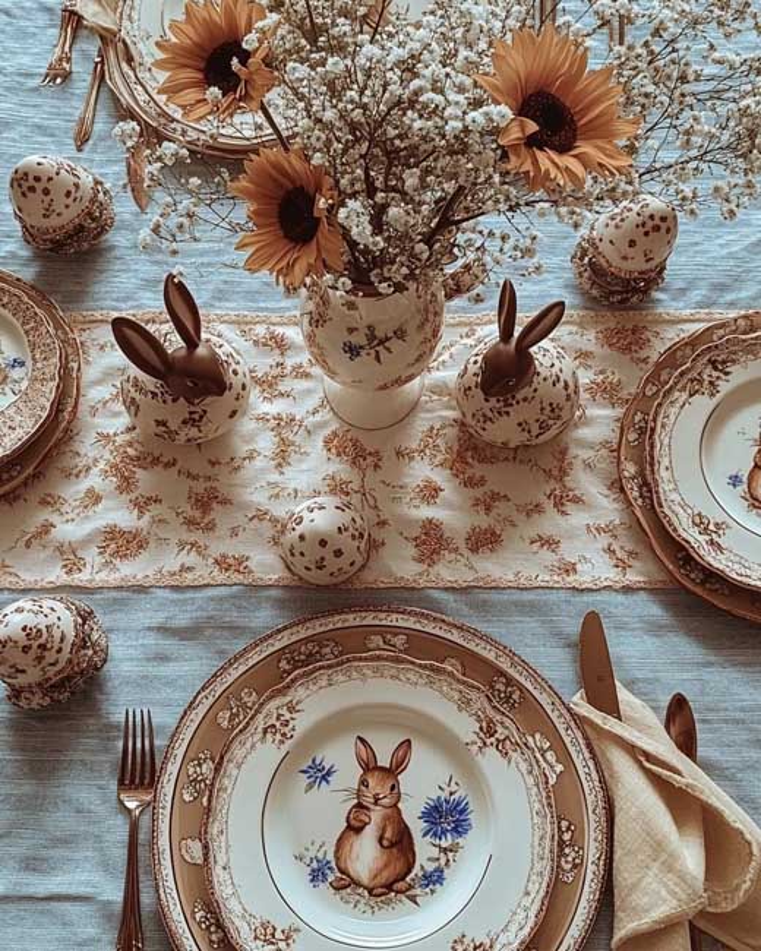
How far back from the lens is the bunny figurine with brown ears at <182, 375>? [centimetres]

115.5 centimetres, roughly.

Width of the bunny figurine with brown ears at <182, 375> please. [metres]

Looks like 0.095 metres.

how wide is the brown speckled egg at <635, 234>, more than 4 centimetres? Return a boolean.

True

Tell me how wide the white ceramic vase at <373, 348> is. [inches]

Approximately 3.9 inches.

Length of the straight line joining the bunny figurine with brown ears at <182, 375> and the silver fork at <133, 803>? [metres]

Roughly 0.319 metres in a straight line.

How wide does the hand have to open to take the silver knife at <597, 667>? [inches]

About 0.9 inches.

